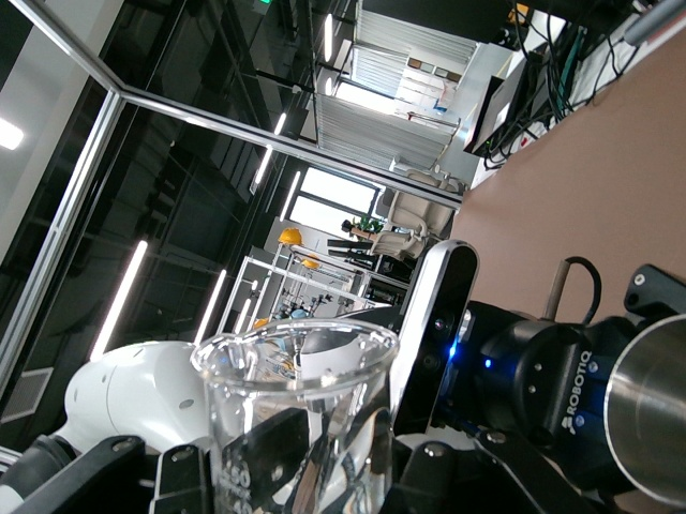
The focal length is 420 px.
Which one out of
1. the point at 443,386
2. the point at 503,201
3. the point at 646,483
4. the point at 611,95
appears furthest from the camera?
the point at 503,201

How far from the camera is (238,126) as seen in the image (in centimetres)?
132.2

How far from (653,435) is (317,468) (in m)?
0.101

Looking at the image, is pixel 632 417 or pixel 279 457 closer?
pixel 279 457

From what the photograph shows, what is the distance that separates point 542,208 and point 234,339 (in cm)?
68.9

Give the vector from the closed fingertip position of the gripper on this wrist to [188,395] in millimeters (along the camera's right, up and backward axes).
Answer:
(-123, -57, -189)

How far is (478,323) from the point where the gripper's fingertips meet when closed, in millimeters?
94

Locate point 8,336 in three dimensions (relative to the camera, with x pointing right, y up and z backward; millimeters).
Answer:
(-997, -231, -1214)

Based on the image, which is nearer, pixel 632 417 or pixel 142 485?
pixel 142 485

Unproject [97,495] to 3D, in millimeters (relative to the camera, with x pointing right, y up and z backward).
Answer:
(-54, -51, -89)

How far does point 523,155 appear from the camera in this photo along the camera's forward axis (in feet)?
2.920

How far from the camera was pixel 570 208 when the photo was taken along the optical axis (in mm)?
601

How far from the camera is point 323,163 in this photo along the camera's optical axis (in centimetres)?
132.1

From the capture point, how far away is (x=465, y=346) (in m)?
0.207

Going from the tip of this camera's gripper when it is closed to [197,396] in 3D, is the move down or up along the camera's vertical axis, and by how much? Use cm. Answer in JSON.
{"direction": "down", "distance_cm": 6.0}

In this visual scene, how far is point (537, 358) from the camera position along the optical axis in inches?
6.85

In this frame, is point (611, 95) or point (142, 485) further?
point (611, 95)

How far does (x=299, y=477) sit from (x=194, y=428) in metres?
0.278

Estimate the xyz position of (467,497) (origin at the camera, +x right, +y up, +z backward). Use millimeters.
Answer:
(28, -55, -94)

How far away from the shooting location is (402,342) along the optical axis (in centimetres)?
19.6

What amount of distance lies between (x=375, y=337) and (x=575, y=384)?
3.99 inches

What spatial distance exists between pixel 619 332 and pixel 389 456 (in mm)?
114

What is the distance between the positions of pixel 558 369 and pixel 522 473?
0.102 meters

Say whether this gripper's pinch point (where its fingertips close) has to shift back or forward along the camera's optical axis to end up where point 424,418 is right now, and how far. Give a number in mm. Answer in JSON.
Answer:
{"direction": "forward", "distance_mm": 28}

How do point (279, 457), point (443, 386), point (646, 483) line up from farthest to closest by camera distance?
1. point (443, 386)
2. point (646, 483)
3. point (279, 457)

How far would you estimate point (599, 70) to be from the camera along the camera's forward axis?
0.679 meters

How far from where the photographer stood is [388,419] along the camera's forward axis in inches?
4.25
